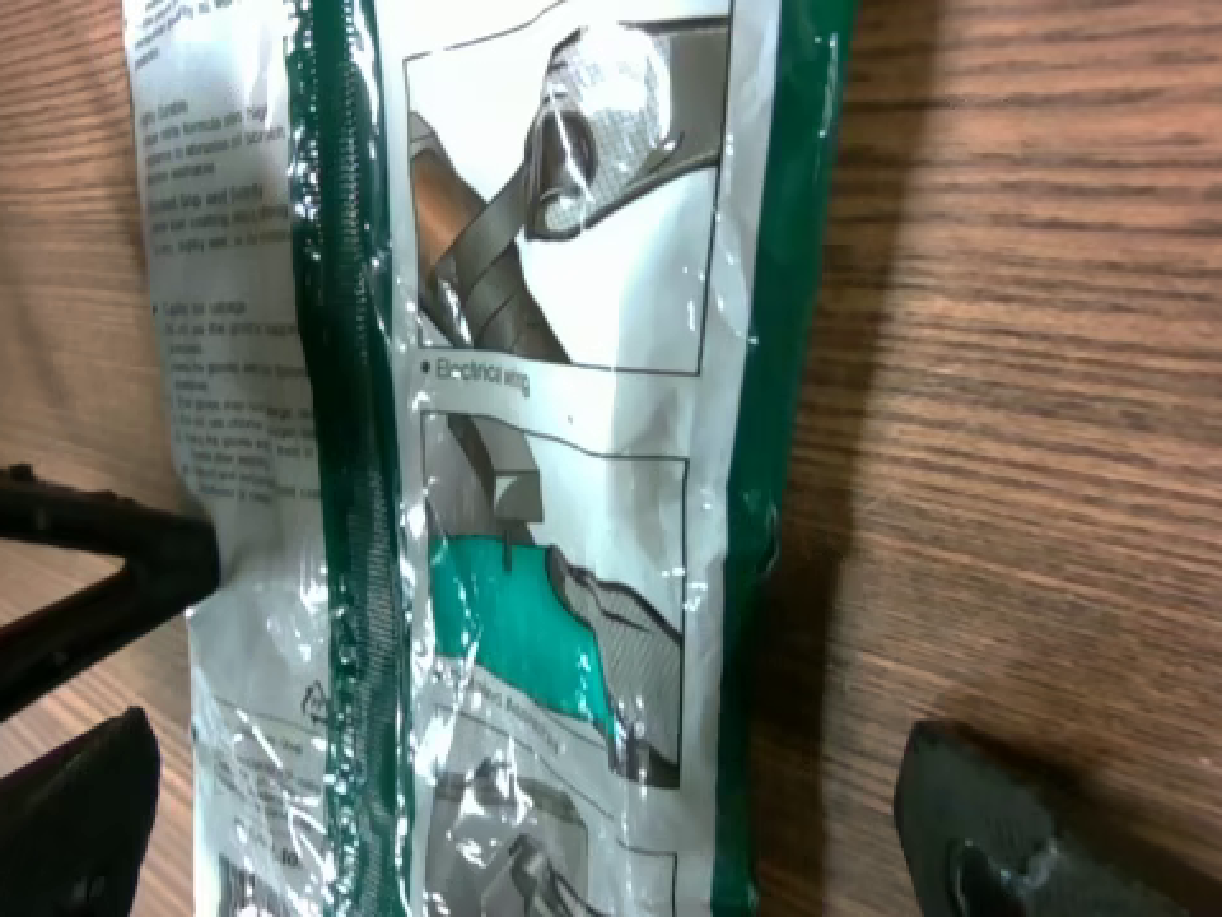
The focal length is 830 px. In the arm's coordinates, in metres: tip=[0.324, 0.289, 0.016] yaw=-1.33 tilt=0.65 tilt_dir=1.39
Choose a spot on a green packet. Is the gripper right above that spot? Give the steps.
Green packet: at (482, 194)
Where the gripper would land: (574, 724)
Offset right in the picture ≈ -0.012 m
Offset up in the picture ≈ 0.065 m
Picture right, in the arm's axes = (cos(yaw), sin(yaw)) = (cos(-1.33), sin(-1.33)) = (0.238, -0.971)
Picture up, in the arm's axes = (-sin(yaw), cos(yaw)) = (0.971, 0.238)
Move = offset right · picture right + offset up · picture up = -0.012 · (0.238, -0.971) + 0.065 · (0.971, 0.238) = (0.060, 0.027) m
Target = tip + move = (0.324, 0.289) + (0.060, 0.027) = (0.384, 0.316) m
Distance to move = √(0.060² + 0.027²) = 0.066 m
Lined up (within 0.02 m)? 0.066 ≥ 0.02, so no
